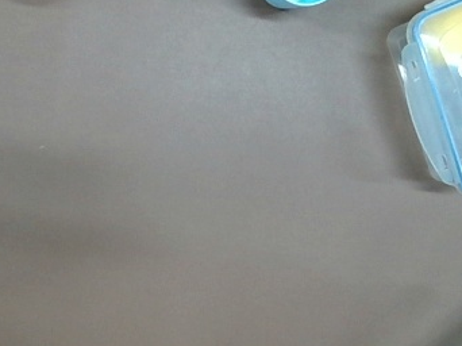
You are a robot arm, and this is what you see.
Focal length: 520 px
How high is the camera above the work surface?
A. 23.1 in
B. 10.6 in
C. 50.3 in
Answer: A
